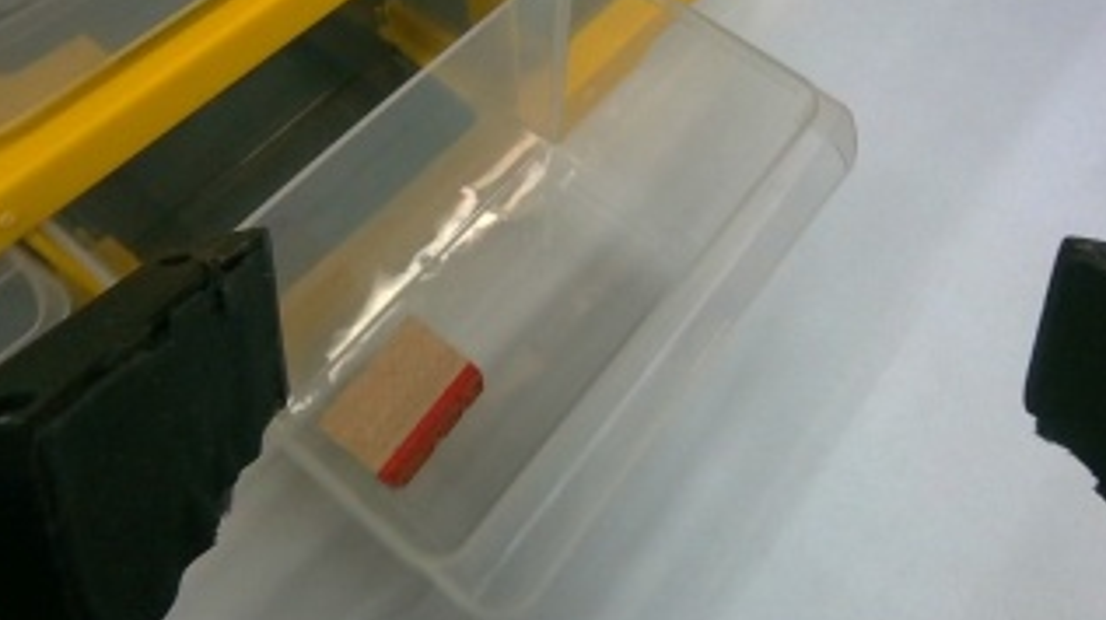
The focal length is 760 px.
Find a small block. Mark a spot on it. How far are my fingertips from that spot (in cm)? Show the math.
Where the fingertips would meet: at (649, 282), depth ≈ 11.4 cm
Small block: at (407, 397), depth ≈ 18.8 cm
Ahead = object depth − fingertip depth = 18.8 − 11.4 = 7.4 cm
Right of the fingertips ≈ -5.3 cm
Down from the fingertips ≈ 3.3 cm
Distance = √(ahead² + right² + down²) = √(7.4² + (-5.3)² + 3.3²) = 9.7 cm
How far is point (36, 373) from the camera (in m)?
0.060
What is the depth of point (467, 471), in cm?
21.7
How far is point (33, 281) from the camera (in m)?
0.130
